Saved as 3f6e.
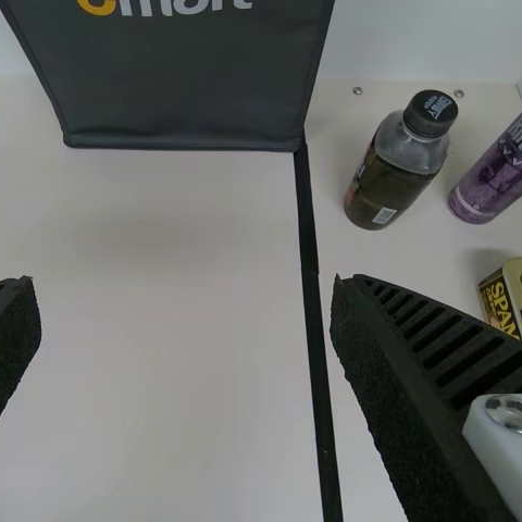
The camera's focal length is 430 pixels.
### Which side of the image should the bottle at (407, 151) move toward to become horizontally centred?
left

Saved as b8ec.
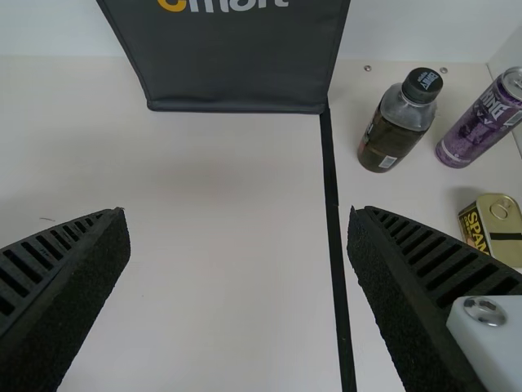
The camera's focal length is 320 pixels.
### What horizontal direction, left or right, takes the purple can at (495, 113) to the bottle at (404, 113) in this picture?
left

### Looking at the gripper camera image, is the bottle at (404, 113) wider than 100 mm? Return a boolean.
false

